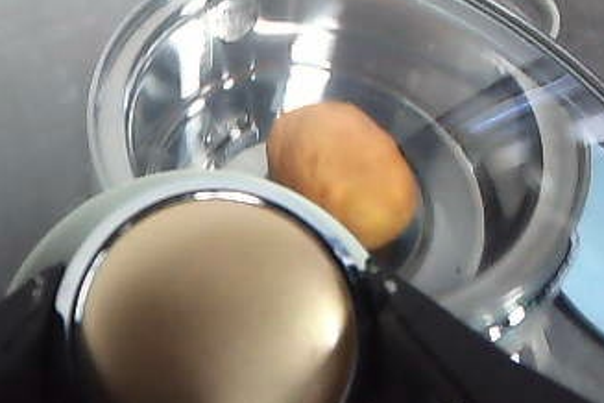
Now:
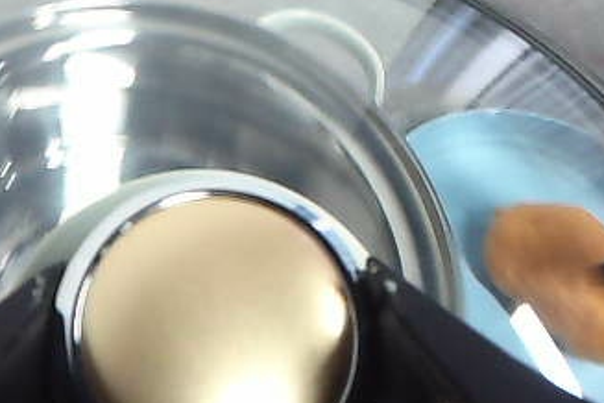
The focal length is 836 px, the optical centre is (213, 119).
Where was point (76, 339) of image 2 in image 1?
moved
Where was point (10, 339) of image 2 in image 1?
on the gripper
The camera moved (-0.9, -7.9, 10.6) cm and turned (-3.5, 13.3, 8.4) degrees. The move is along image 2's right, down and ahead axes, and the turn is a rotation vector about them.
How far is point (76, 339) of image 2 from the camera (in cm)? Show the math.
Match in image 1: it moved, so can't triangulate
Depth ≈ 11.2 cm
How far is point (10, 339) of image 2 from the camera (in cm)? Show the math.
Match in image 1: it moves with the camera, so can't triangulate
Depth ≈ 10.2 cm
